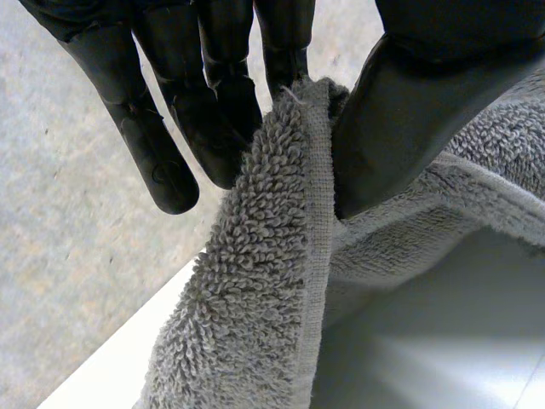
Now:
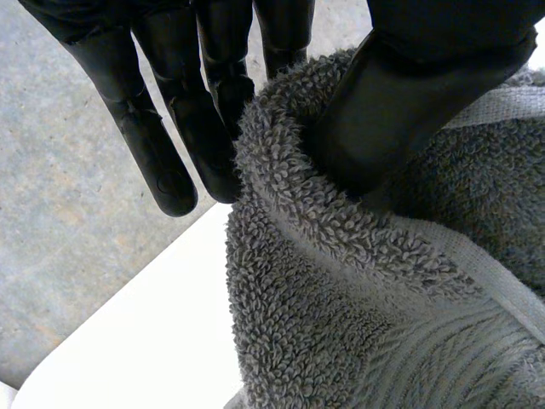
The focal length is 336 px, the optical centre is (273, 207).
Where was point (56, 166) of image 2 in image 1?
[23, 236]
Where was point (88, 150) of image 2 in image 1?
[56, 219]
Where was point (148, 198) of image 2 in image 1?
[118, 262]
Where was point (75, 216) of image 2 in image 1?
[41, 286]
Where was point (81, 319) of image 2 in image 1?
[43, 395]
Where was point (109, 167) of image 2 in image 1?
[77, 234]
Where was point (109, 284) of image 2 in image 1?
[75, 354]
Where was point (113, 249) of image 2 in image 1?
[80, 317]
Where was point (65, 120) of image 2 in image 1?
[33, 192]
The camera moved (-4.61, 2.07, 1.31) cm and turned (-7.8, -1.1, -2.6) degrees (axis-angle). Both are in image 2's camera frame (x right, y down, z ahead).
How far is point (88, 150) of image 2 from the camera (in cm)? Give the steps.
In image 1: (56, 219)
Lens distortion: small
Without the rotation = (56, 219) rotated by (7.8, 1.1, 2.6) degrees = (64, 164)
Shift in x = 64 − 88 = -24 px
Pixels from centre = 64 − 273 = -209 px
Depth = (focal length × move right − pixels from centre × move ahead) / shift = (336 × (-4.61) − (-209) × 1.31) / (-24) = (-1548.96 − (-273.79)) / (-24) = -1275.17 / (-24) = 53.1 cm
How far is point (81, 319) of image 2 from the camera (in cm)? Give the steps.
In image 1: (43, 395)
Lens distortion: small
Without the rotation = (43, 395) rotated by (7.8, 1.1, 2.6) degrees = (59, 328)
Shift in x = 59 − 81 = -22 px
Pixels from centre = 59 − 273 = -214 px
Depth = (focal length × move right − pixels from centre × move ahead) / shift = (336 × (-4.61) − (-214) × 1.31) / (-22) = (-1548.96 − (-280.34)) / (-22) = -1268.62 / (-22) = 57.7 cm
